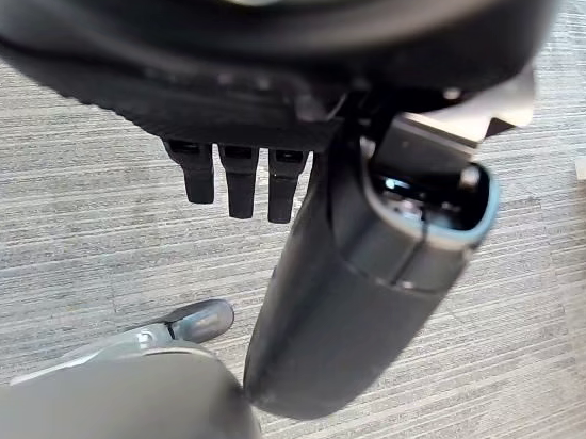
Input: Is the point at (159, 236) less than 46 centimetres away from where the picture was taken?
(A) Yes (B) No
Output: B
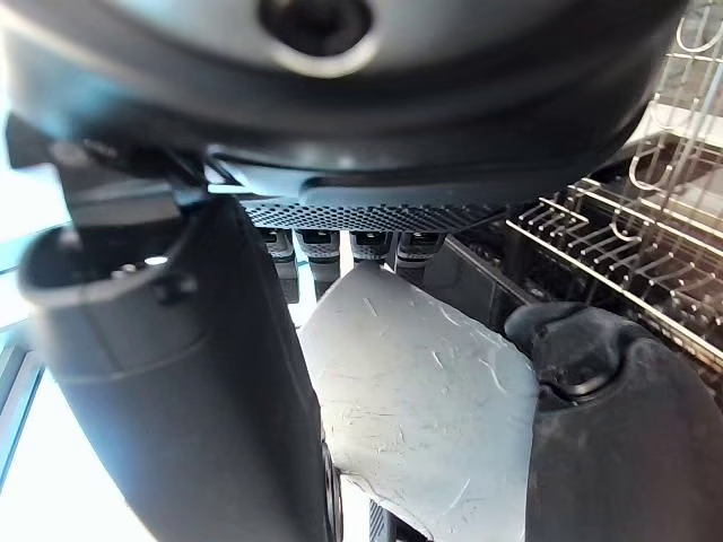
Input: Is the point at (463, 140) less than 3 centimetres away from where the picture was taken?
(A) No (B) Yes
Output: A
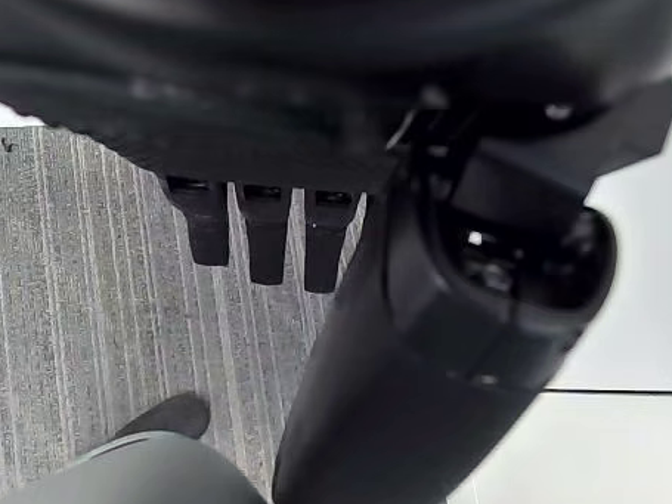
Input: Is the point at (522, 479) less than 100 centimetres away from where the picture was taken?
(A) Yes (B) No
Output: A
